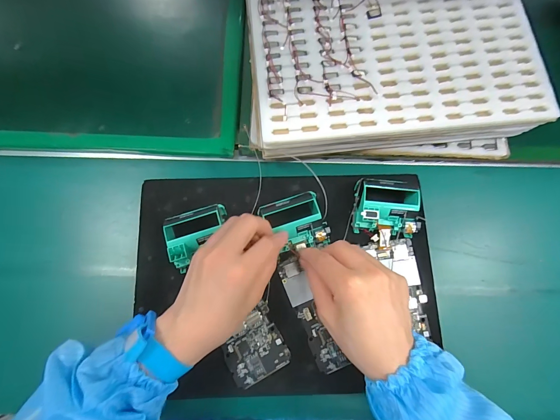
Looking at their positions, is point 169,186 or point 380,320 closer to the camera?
point 380,320

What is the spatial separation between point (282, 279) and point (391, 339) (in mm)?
135

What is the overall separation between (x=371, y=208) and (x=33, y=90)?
43.1 cm

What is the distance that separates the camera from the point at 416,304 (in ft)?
1.103

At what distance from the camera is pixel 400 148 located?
36.4 cm

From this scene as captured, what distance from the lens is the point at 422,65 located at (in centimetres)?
33.2

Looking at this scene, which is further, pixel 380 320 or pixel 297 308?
pixel 297 308

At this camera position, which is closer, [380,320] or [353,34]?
[380,320]

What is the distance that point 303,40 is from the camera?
33.6 centimetres

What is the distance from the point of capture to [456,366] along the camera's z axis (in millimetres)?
239

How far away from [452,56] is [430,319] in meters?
0.296

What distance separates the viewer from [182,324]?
0.812 feet

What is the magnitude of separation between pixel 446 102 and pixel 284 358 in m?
0.330

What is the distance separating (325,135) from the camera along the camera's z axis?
0.314 m

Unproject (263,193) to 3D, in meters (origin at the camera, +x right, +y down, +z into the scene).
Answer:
(-0.021, -0.020, 0.364)

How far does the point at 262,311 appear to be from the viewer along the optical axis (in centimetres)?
32.9

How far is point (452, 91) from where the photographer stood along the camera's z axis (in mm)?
328

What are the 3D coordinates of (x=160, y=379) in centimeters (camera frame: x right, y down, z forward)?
(-9.8, 13.9, 23.6)

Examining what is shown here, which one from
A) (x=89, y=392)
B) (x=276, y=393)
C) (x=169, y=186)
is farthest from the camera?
(x=169, y=186)

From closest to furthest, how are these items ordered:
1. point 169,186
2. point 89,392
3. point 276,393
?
1. point 89,392
2. point 276,393
3. point 169,186

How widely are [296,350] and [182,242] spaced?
6.81 inches

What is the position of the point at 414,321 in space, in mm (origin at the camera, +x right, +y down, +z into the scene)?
(152, 127, 335)

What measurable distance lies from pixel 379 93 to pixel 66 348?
0.397m
